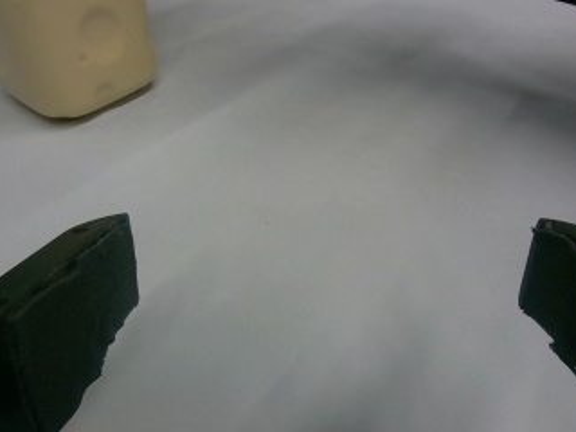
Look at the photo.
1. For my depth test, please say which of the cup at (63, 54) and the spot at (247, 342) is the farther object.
the cup at (63, 54)
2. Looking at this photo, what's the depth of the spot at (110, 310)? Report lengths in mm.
78 millimeters
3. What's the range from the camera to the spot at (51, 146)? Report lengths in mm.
223 millimeters
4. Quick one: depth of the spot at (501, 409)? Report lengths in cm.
14.0 centimeters
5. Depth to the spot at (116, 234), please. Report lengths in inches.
3.2 inches
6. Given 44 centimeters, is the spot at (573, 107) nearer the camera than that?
yes
